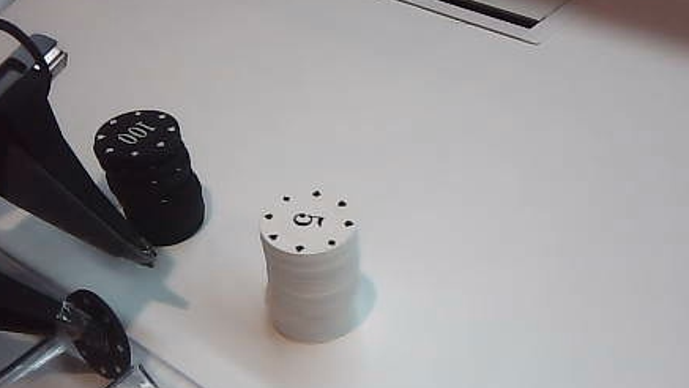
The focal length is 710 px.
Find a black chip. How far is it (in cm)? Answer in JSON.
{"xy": [98, 335], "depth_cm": 28.2}
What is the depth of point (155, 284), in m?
0.339
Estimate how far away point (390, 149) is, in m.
0.405
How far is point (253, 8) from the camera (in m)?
0.537
